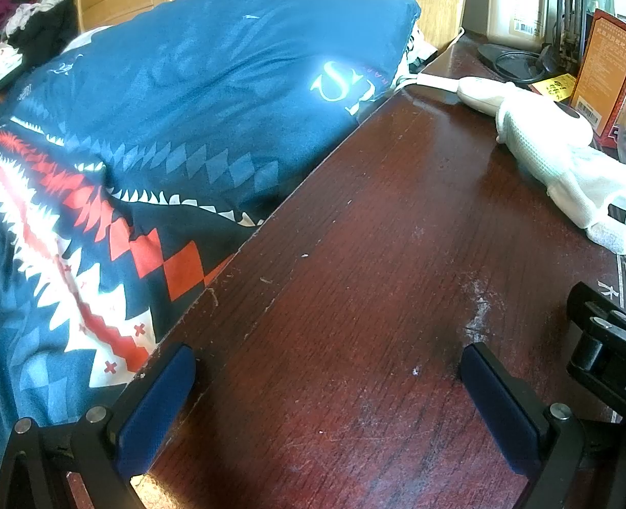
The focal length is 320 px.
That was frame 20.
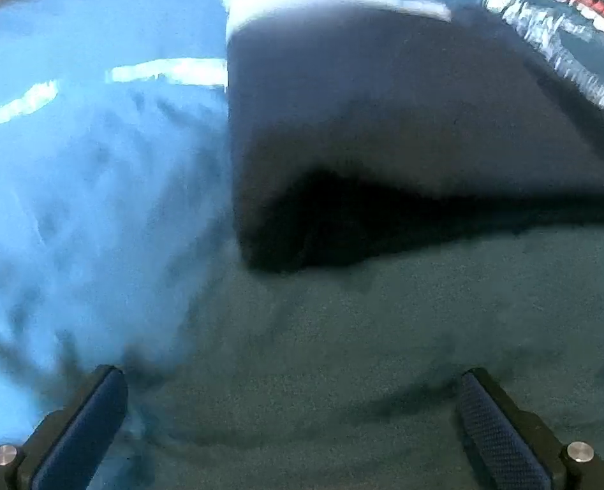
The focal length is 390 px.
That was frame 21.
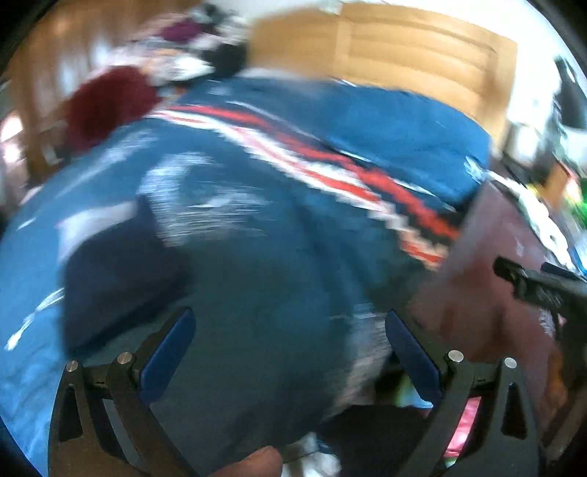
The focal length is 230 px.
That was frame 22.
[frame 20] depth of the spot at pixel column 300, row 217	3.6 inches
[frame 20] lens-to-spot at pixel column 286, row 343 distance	2.8 inches
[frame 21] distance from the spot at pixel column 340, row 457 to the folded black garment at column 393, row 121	4.8 inches
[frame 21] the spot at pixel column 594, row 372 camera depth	4.0 inches
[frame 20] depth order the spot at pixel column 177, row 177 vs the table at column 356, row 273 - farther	the spot at pixel column 177, row 177
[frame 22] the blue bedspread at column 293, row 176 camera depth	17.3 inches
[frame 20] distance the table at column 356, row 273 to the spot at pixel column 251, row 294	1.1 inches
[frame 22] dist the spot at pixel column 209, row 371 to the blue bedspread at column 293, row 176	14.6 inches
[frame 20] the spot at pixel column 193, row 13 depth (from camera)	5.4 inches
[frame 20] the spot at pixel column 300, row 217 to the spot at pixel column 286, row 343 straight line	1.5 inches
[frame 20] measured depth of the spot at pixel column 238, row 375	2.6 inches
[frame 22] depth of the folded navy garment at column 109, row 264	11.7 inches
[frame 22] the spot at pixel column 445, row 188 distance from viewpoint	14.3 inches
